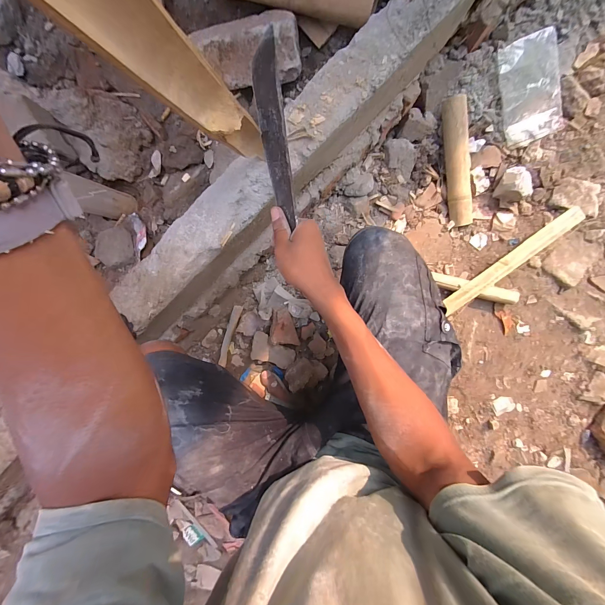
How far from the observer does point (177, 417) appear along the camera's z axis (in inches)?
15.81

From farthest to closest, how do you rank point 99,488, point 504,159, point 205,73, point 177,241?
point 504,159, point 177,241, point 205,73, point 99,488

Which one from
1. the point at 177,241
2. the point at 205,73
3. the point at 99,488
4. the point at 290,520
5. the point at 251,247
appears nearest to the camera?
the point at 99,488

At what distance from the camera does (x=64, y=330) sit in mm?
130

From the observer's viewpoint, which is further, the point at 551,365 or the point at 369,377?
the point at 551,365

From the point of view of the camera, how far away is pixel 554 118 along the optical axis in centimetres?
69.0

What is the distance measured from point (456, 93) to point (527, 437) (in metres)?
0.878

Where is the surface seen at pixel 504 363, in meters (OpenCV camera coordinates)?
(0.526, 0.160, 0.746)

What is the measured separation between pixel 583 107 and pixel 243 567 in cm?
110.2

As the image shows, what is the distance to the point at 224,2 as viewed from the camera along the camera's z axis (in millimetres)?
532

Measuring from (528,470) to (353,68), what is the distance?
0.520 m

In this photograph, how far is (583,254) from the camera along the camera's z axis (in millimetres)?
722

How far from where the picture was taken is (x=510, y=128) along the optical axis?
69.5cm

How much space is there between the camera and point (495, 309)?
2.413 feet

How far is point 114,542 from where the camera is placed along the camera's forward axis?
17.8cm

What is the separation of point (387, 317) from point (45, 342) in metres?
0.393

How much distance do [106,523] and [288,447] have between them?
0.288 metres

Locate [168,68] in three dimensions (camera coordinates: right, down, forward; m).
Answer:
(-0.090, -0.157, 0.192)

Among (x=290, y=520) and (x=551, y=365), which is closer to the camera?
(x=290, y=520)

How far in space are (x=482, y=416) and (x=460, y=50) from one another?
2.847ft

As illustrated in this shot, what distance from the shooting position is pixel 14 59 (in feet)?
1.752

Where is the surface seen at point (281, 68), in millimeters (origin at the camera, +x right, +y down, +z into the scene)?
(-34, -390, 476)
